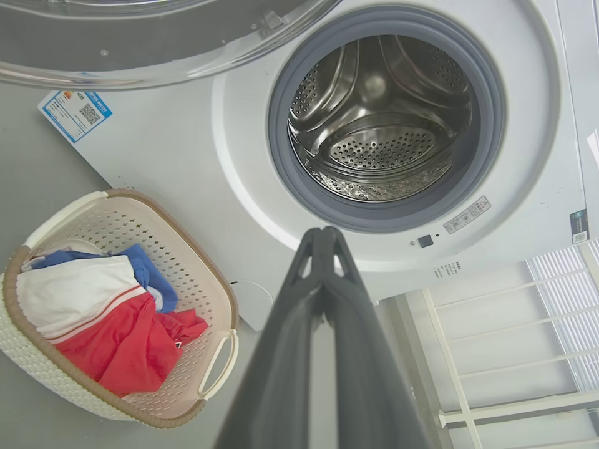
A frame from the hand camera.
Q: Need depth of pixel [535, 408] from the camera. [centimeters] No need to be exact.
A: 159 cm.
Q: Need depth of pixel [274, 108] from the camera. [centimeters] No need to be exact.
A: 44 cm.
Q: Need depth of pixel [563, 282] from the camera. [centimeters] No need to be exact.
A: 163 cm.
